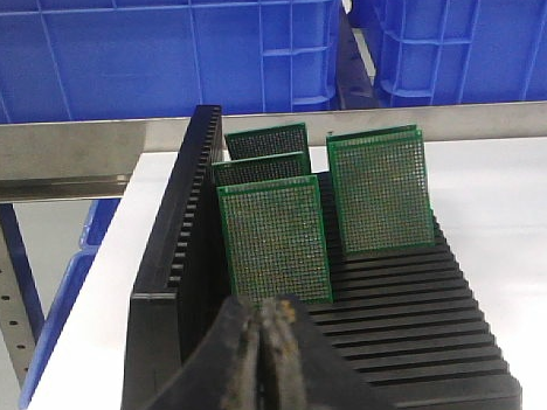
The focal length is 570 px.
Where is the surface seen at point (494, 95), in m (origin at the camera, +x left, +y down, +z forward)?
(-0.228, -0.113, 0.599)

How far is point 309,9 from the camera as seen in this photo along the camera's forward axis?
0.532 metres

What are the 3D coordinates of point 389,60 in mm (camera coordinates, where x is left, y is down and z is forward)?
(-119, -149, 594)

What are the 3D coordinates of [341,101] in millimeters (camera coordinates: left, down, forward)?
(-74, -112, 621)

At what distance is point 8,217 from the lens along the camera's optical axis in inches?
31.66

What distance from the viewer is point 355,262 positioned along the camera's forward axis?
377 millimetres

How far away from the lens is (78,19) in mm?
532

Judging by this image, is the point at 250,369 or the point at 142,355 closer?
the point at 250,369

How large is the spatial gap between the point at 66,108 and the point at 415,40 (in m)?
0.357

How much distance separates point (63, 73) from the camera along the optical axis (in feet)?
1.856

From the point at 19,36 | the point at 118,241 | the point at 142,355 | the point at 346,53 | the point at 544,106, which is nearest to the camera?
the point at 142,355

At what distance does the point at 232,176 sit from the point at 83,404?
6.35 inches

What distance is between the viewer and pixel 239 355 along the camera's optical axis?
0.310ft

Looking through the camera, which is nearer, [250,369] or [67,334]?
[250,369]

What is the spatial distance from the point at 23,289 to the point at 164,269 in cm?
68.9

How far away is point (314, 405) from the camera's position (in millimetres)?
76

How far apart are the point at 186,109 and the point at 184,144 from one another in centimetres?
21.1

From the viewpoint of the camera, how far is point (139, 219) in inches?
19.19

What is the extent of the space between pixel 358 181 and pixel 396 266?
0.197ft

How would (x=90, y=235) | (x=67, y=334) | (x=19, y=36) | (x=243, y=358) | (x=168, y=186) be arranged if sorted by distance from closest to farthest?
(x=243, y=358), (x=168, y=186), (x=67, y=334), (x=19, y=36), (x=90, y=235)

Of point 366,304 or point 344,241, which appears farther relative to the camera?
point 344,241

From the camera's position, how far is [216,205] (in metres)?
0.375

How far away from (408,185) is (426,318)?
92 millimetres
